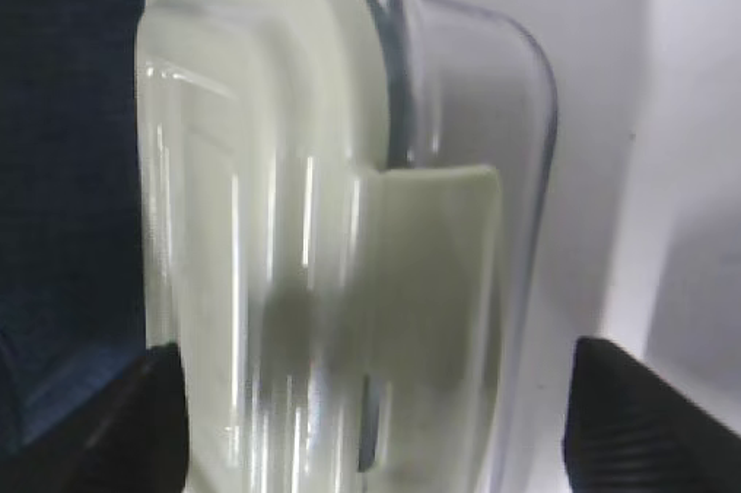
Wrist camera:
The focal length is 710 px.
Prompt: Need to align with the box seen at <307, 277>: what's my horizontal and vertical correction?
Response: 1.1 cm to the left / 2.0 cm up

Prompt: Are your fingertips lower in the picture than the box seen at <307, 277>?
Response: yes

